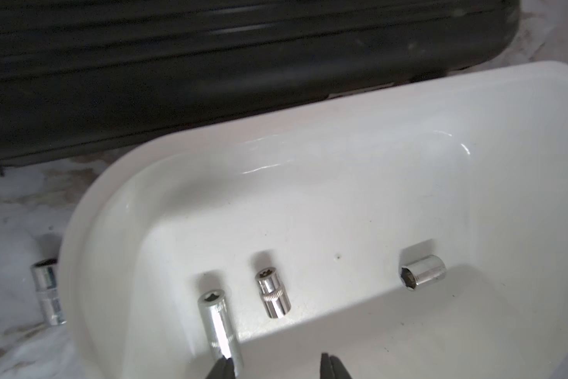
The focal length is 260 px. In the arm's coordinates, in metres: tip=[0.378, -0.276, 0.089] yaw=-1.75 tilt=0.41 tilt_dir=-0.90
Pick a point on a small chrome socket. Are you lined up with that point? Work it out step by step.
Small chrome socket: at (274, 297)
Going straight down, the gripper lands at: (248, 290)
Gap right in the picture: about 0.017 m
Gap up in the picture: about -0.007 m
Picture right, in the arm's axes = (cos(yaw), sin(yaw)) = (cos(-1.75), sin(-1.75)) = (-0.178, -0.984)
Picture up, in the arm's axes = (-sin(yaw), cos(yaw)) = (0.984, -0.178)
Move = gap right * picture right + gap up * picture up = 0.017 * (-0.178, -0.984) + (-0.007) * (0.984, -0.178) = (-0.010, -0.015) m
New position = tip + move = (0.378, -0.276) + (-0.010, -0.015) = (0.368, -0.291) m
Length of the move = sqrt((-0.010)^2 + (-0.015)^2) = 0.018 m
Lined up (within 0.02 m)? 0.018 < 0.02, so yes
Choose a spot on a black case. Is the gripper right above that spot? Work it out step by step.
Black case: at (55, 70)
Going straight down, the gripper lands at: (248, 290)
Gap right in the picture: about -0.061 m
Gap up in the picture: about 0.093 m
Picture right, in the arm's axes = (cos(yaw), sin(yaw)) = (cos(-1.75), sin(-1.75)) = (-0.178, -0.984)
Picture up, in the arm's axes = (-sin(yaw), cos(yaw)) = (0.984, -0.178)
Move = gap right * picture right + gap up * picture up = -0.061 * (-0.178, -0.984) + 0.093 * (0.984, -0.178) = (0.102, 0.043) m
New position = tip + move = (0.378, -0.276) + (0.102, 0.043) = (0.480, -0.233) m
Length of the move = sqrt(0.102^2 + 0.043^2) = 0.111 m
Lined up (within 0.02 m)? 0.111 >= 0.02, so no
